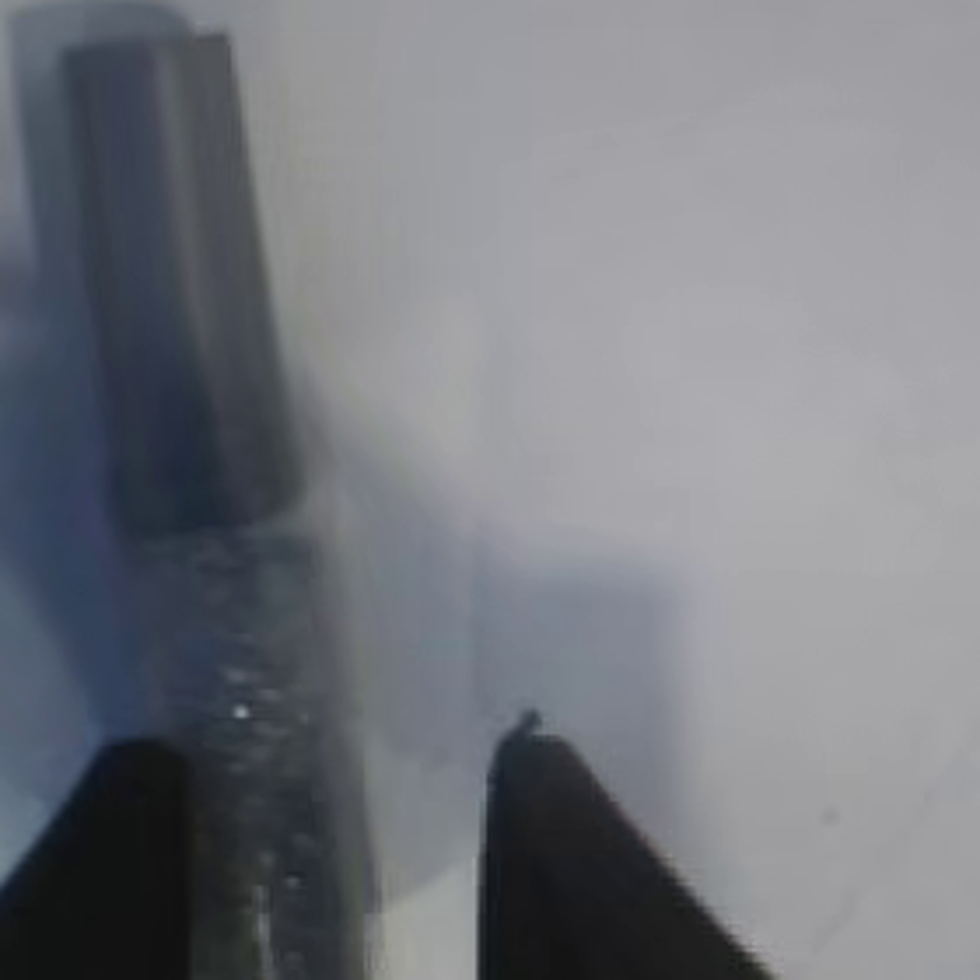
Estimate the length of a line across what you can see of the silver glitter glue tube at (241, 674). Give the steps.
Actual span ≈ 1.3 cm
Edge pixels: (152, 687), (332, 662)
Span in pixels = √((332 - 152)² + (687 - 662)²) = 182 px
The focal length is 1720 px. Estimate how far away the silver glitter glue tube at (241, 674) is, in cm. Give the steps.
Depth = focal length · actual span / span in pixels = 1720 · 1.3 / 182 = 12.3 cm
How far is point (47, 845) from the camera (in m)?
0.101
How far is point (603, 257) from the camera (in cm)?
12.5
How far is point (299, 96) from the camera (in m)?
0.121
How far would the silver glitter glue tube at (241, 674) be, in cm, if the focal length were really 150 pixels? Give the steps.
Depth = focal length · actual span / span in pixels = 150 · 1.3 / 182 = 1.1 cm
